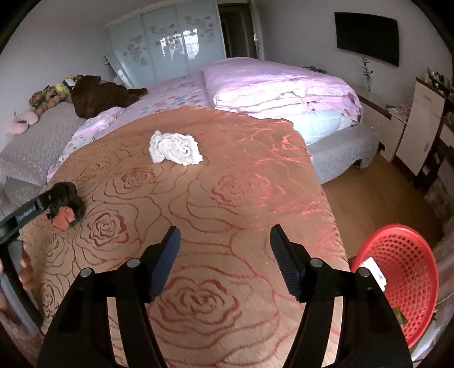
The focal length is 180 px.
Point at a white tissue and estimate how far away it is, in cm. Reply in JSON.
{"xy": [180, 148], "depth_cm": 22.3}
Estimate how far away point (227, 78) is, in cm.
72.0
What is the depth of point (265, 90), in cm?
64.5
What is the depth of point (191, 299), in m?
0.12
